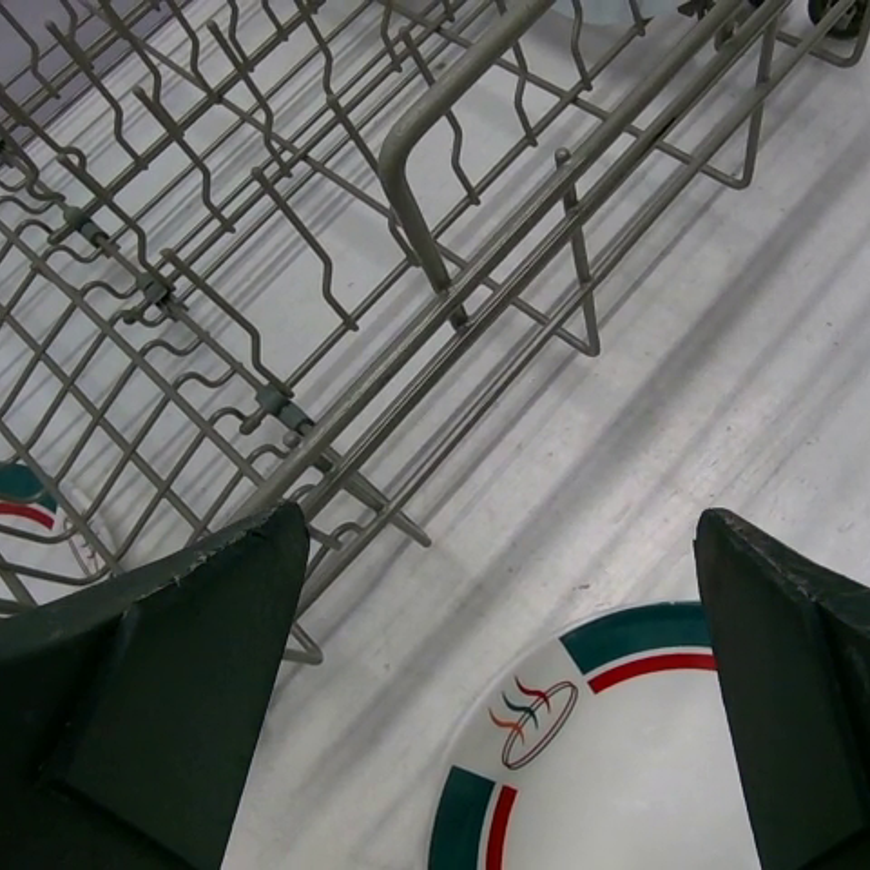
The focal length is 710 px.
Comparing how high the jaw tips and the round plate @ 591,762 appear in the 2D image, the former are higher.
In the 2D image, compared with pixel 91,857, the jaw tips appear higher.
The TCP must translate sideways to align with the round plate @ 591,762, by 3.3 cm to the right.
